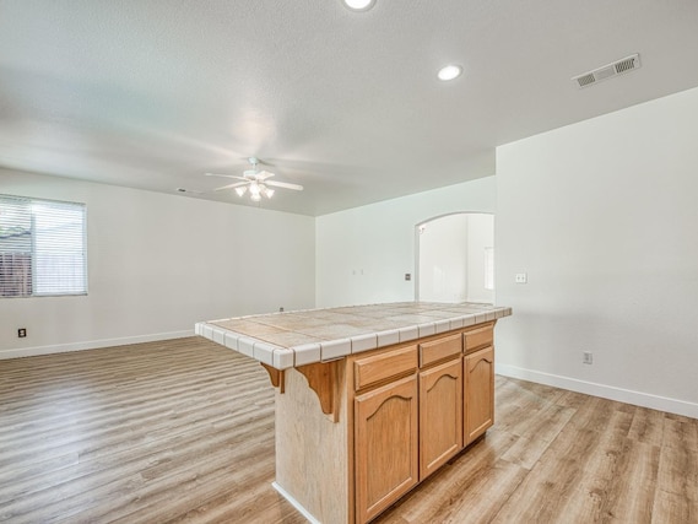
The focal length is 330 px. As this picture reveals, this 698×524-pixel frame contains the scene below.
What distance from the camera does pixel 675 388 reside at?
8.49 ft

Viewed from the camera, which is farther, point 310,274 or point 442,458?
point 310,274

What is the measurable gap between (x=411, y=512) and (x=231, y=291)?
601cm

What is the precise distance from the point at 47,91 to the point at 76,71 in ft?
1.66

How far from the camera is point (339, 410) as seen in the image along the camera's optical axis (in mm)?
1423

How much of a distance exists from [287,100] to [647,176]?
3156mm

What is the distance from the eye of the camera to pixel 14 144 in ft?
12.4

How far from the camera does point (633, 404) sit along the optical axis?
2.77 m

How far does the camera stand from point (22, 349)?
16.0 feet

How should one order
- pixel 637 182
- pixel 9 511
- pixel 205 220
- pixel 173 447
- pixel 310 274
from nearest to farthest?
pixel 9 511
pixel 173 447
pixel 637 182
pixel 205 220
pixel 310 274

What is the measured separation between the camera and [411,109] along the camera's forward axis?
2.90 metres

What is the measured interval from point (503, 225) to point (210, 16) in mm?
3257

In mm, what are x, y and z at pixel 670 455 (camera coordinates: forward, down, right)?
(2027, 1256, 2084)

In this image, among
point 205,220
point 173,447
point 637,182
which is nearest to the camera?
point 173,447

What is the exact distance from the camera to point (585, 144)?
3.06 meters

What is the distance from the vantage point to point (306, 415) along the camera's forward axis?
1630 millimetres

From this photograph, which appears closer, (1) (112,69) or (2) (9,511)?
(2) (9,511)

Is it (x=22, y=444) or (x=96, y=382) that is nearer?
(x=22, y=444)

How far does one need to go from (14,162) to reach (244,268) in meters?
3.69

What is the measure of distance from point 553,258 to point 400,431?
2.63m

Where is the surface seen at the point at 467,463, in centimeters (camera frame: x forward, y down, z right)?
(202, 126, 75)

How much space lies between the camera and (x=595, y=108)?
2.81 meters

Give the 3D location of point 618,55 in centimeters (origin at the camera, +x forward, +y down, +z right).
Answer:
(212, -139, 182)
